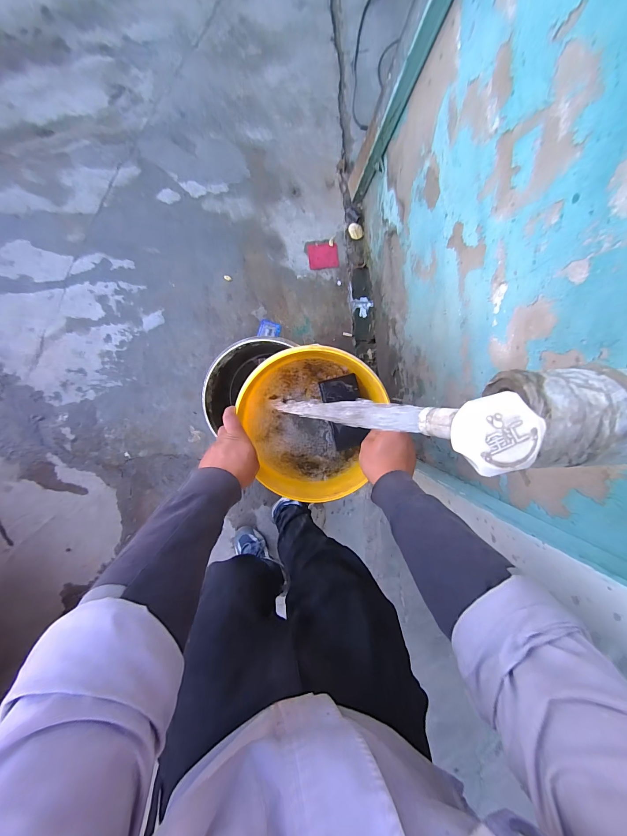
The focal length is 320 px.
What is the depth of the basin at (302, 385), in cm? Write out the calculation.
Edge pixels: (311, 345), (311, 503)
True size ≈ 27.8 cm
Size in the image = 503 − 345 = 158 px
Distance = focal length × true size ÷ size in the image = 320 × 27.8 ÷ 158 = 56.3 cm
